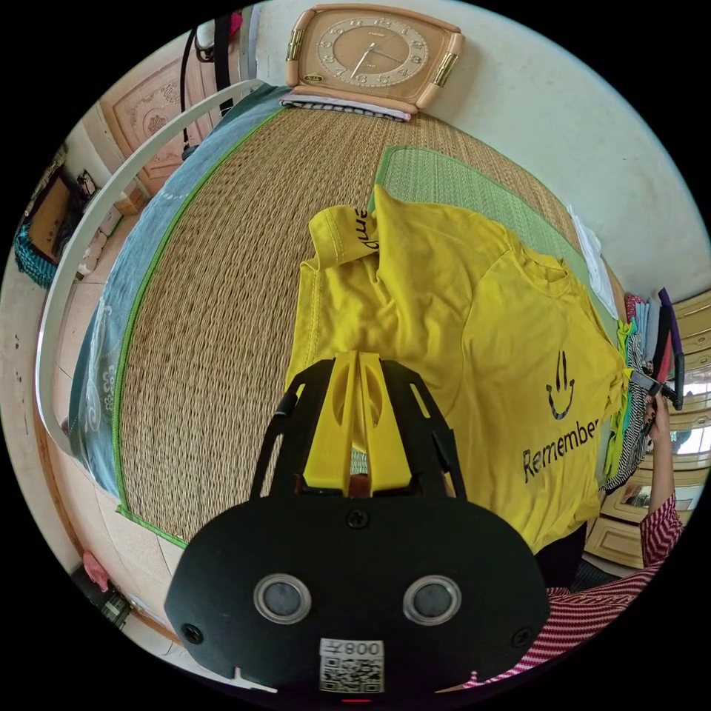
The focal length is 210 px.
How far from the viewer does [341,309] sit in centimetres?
19.0

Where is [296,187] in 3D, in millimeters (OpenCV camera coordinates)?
(-77, -214, 193)

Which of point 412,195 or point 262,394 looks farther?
point 412,195

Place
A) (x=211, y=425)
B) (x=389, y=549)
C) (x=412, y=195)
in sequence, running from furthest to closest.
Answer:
(x=412, y=195), (x=211, y=425), (x=389, y=549)

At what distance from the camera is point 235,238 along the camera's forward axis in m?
0.175

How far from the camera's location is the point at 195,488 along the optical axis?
14.0cm

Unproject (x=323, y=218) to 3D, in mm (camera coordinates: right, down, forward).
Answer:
(-34, -134, 164)

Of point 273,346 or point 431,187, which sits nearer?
point 273,346

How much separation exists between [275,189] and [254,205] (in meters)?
0.035

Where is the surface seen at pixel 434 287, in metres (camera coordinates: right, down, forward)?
(0.082, -0.082, 0.212)

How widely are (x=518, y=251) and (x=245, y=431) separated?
1.422 ft

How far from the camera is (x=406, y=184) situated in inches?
8.81

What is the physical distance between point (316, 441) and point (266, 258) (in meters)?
0.188

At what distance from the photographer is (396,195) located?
0.217 m

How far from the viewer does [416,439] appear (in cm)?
7.3

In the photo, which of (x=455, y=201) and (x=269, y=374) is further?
(x=455, y=201)

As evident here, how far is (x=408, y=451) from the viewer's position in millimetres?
69

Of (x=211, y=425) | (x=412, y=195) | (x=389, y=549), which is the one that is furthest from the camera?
(x=412, y=195)

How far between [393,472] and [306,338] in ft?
0.474

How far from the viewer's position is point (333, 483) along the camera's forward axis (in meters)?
0.060

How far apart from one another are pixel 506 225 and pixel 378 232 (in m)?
0.256

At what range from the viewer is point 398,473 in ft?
0.207
